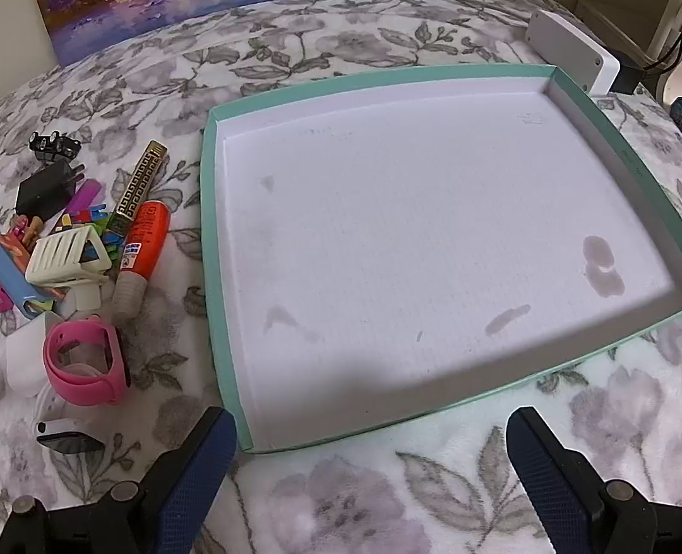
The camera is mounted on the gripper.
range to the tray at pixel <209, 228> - 20 centimeters
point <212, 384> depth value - 19 centimeters
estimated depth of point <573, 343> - 18 centimeters
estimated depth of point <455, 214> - 22 centimeters
